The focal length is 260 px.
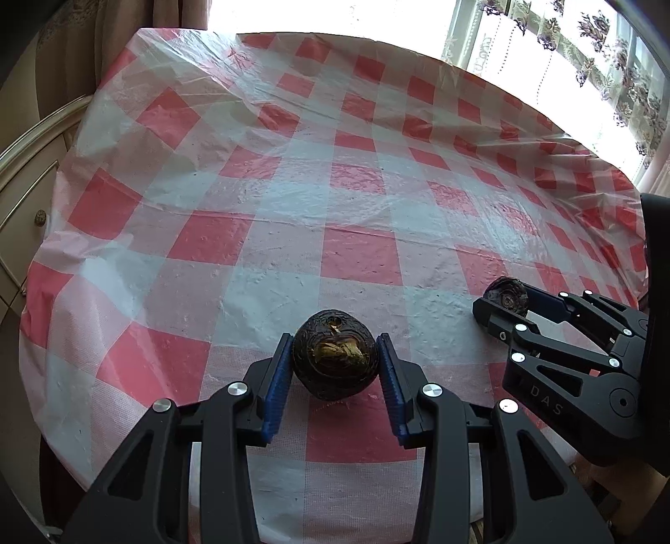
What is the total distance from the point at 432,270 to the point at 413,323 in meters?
0.053

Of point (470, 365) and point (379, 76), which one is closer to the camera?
point (470, 365)

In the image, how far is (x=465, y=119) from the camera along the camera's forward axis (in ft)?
1.331

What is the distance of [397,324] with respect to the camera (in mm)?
154

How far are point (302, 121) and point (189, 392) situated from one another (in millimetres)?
354

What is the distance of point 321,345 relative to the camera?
105 millimetres

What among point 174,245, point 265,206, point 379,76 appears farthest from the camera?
point 379,76

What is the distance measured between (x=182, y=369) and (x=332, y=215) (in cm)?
15.9

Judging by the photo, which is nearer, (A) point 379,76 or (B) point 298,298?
(B) point 298,298

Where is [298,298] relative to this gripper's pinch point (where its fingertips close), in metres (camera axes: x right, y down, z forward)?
(-0.023, -0.023, 0.025)

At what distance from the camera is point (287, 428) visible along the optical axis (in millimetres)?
108

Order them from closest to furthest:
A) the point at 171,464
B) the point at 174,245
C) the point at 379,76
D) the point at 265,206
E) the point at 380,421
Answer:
the point at 171,464
the point at 380,421
the point at 174,245
the point at 265,206
the point at 379,76

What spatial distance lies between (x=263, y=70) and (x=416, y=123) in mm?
284

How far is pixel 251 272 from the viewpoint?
16.2 centimetres

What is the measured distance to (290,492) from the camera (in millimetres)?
85

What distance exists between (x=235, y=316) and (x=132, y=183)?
16.5 centimetres

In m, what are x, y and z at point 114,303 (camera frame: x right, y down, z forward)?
(-0.135, 0.016, 0.114)

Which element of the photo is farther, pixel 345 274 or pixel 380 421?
pixel 345 274

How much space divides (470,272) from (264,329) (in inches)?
6.43

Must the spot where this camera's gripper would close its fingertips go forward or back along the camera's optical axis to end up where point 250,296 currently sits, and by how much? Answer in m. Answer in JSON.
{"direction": "forward", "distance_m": 0.020}

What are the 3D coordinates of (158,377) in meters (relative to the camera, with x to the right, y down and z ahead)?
(-0.093, 0.052, 0.105)

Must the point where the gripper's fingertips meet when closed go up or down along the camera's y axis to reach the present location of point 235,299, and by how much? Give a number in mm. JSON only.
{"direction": "up", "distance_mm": 22}

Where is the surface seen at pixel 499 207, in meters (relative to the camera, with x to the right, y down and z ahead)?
(0.216, -0.094, 0.285)

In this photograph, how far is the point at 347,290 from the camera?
16.4cm

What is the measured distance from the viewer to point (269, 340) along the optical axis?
0.135m

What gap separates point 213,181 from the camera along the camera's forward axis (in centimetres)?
21.6

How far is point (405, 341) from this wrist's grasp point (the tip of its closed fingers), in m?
0.044
